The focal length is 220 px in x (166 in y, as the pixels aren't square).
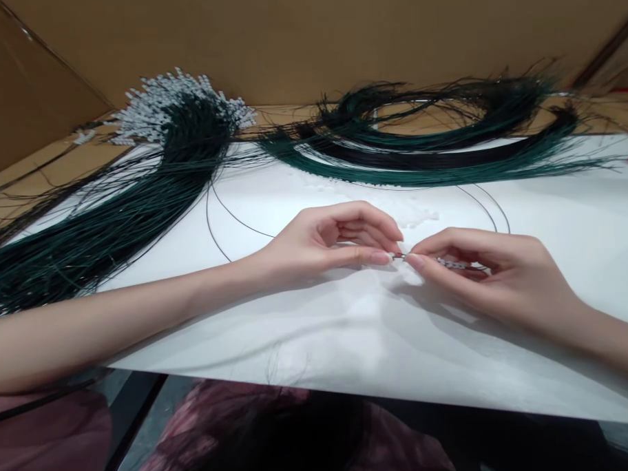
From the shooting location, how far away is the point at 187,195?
0.987 ft

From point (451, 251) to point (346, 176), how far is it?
186mm

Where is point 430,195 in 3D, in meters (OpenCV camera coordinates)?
(0.137, -0.063, 0.243)

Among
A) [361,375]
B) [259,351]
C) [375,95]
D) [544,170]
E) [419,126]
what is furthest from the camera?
[375,95]

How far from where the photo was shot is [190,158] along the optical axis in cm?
31.4

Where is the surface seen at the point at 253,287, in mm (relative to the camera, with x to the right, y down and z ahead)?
(-45, 52, 169)

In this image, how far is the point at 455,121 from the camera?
0.327m

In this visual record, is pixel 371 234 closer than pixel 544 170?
Yes

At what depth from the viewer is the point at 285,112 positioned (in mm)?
437

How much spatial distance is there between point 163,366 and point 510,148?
51.0 cm

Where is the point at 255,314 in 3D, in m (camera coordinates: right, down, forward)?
(-0.049, 0.089, 0.191)

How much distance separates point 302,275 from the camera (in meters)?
0.158

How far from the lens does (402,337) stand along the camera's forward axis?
0.522 ft

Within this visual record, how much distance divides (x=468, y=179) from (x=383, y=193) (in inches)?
4.29

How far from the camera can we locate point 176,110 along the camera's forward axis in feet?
1.219

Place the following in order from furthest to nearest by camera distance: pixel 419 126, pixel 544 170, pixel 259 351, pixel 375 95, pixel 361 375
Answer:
pixel 375 95 > pixel 419 126 > pixel 544 170 > pixel 259 351 > pixel 361 375

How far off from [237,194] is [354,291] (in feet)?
0.741

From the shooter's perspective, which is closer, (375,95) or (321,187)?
(321,187)

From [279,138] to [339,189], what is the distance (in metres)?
0.187

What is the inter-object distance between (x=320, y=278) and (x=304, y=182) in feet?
0.581

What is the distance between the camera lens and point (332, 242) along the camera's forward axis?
19.8 centimetres

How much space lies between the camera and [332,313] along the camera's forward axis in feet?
0.592

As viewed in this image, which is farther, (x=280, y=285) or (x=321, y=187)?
(x=321, y=187)
